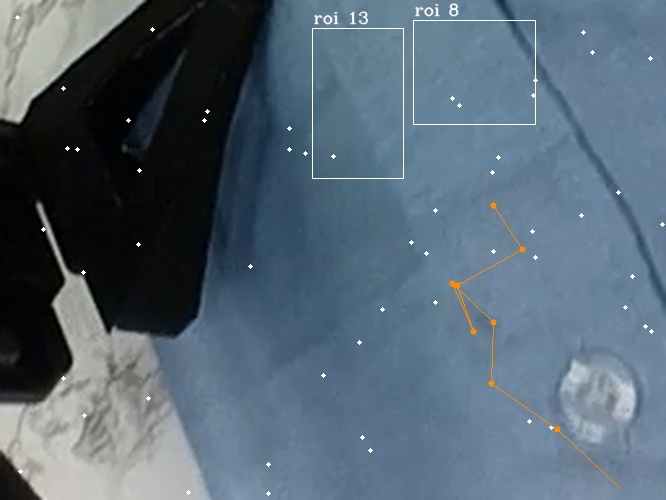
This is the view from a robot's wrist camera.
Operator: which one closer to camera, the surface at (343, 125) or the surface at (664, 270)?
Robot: Should be the surface at (664, 270).
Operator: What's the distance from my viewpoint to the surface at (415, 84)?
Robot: Its depth is about 13.4cm.
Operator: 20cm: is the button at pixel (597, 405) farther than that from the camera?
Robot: No.
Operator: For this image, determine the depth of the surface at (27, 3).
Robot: The depth is 26.5cm.
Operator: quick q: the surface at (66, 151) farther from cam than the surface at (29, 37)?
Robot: No.
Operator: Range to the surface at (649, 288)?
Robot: I'd say 11.0cm.
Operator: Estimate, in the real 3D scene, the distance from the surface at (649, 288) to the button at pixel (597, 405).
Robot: roughly 1.9cm
